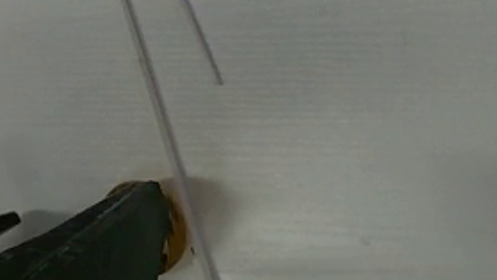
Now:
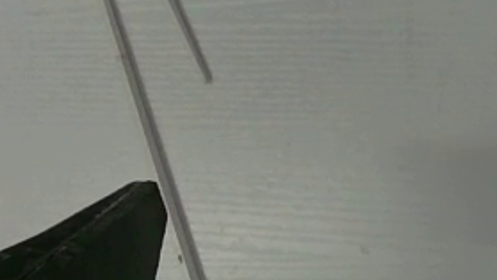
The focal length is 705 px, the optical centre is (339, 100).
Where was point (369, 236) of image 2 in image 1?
[369, 228]
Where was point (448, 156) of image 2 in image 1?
[441, 151]
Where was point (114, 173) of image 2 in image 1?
[133, 172]
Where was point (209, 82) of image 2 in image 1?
[220, 84]
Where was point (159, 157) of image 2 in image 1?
[173, 155]
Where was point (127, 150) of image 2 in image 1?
[144, 149]
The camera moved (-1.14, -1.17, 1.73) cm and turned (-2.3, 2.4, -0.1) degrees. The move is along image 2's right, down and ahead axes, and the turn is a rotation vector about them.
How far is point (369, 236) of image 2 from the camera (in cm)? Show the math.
Same point in image 1: (369, 228)
Lens distortion: small
With the camera's turn undone = (369, 228) rotated by (2.3, -2.4, 0.1) degrees = (339, 199)
Parallax in y = 199 - 236 = -37 px
Pixels from centre = 199 - 100 = 99 px
Depth = (focal length * move down - pixels from centre * move ahead) / parallax = (705 * (-1.17) - 99 * 1.73) / (-37) = (-824.85 - 171.27) / (-37) = -996.12 / (-37) = 26.9 cm
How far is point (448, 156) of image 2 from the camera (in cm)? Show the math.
Same point in image 1: (441, 151)
Lens distortion: small
With the camera's turn undone = (441, 151) rotated by (2.3, -2.4, 0.1) degrees = (411, 123)
Parallax in x = 411 - 448 = -37 px
Pixels from centre = 411 - 339 = 72 px
Depth = (focal length * move right - pixels from centre * move ahead) / parallax = (705 * (-1.14) - 72 * 1.73) / (-37) = (-803.7 - 124.56) / (-37) = -928.26 / (-37) = 25.1 cm
